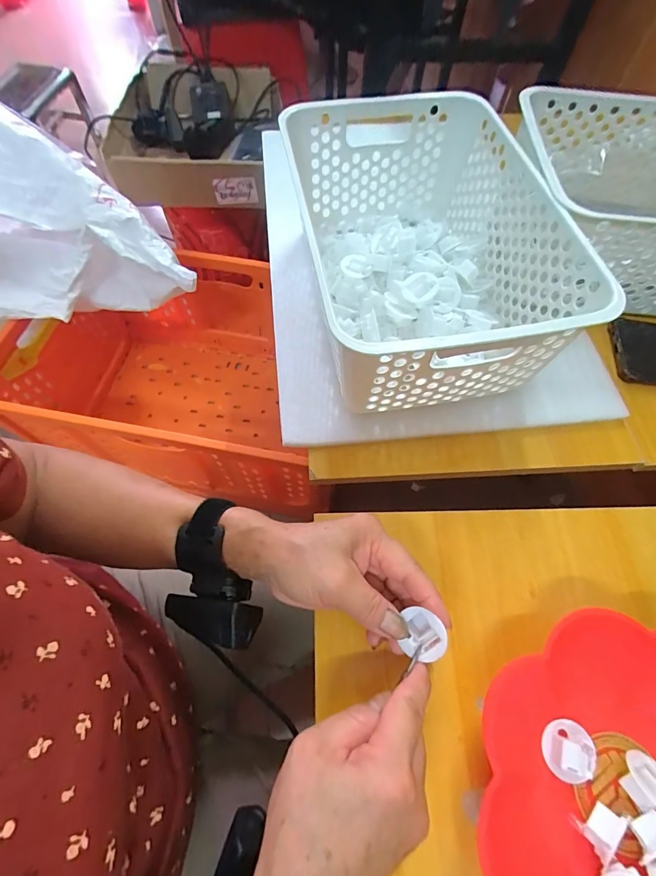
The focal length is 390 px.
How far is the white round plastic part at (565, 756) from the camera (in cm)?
24.6
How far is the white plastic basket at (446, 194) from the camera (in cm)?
37.6
